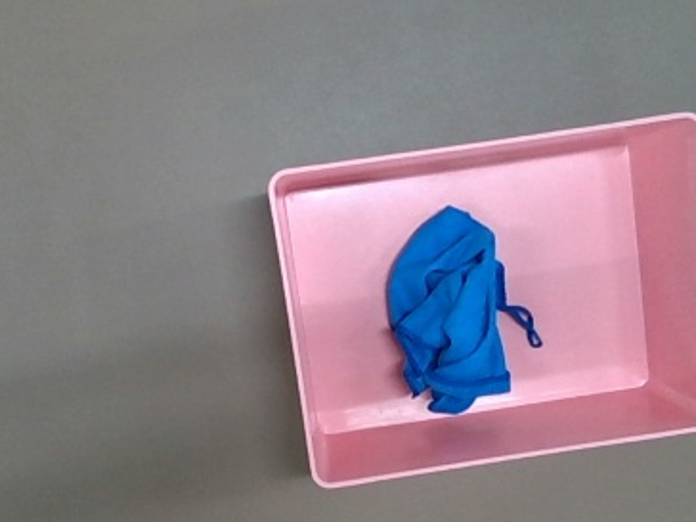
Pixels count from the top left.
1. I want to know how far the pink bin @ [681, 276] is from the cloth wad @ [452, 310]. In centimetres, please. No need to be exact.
18 centimetres
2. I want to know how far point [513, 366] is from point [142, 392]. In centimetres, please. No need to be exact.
33 centimetres
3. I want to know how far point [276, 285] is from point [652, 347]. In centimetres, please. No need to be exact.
33 centimetres
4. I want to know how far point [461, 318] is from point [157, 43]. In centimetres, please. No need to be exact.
33 centimetres
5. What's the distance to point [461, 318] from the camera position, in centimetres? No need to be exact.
60 centimetres
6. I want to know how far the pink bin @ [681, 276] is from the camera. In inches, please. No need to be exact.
24 inches
